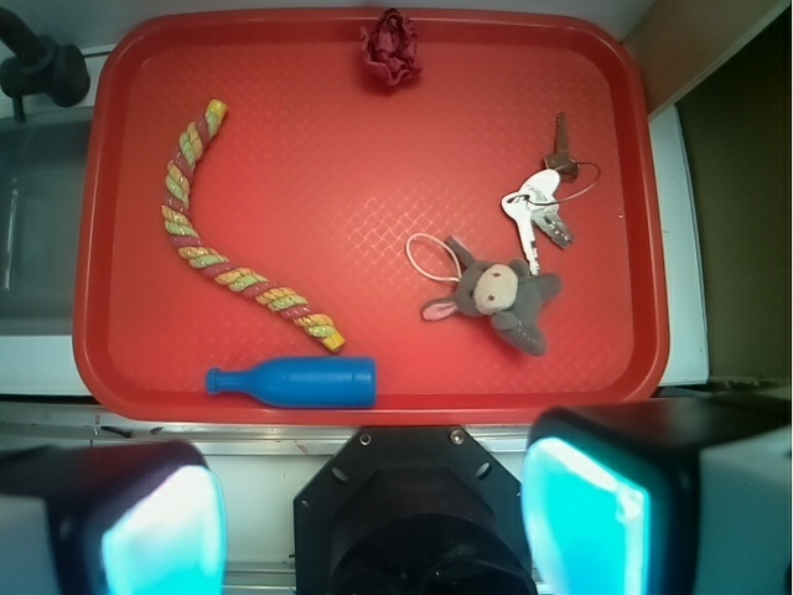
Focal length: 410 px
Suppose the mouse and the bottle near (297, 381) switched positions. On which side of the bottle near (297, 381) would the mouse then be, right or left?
Left
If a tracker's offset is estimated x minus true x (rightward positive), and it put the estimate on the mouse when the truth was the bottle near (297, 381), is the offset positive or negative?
Positive
